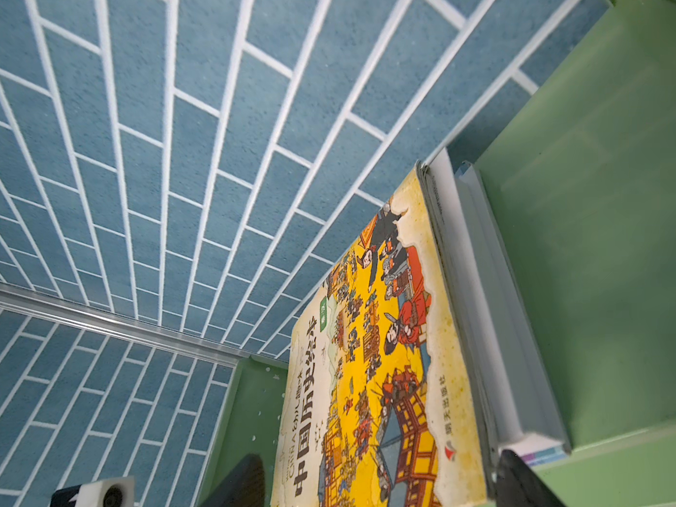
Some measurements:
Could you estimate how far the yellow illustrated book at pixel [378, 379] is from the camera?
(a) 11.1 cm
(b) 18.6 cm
b
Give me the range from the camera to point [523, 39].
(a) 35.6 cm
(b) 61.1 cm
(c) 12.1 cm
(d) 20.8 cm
d
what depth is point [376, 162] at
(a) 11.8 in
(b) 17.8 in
a
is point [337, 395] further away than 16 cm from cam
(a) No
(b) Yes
b
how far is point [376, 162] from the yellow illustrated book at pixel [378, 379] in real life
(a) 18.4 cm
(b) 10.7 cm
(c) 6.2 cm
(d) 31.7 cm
a
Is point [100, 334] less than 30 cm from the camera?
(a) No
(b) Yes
a
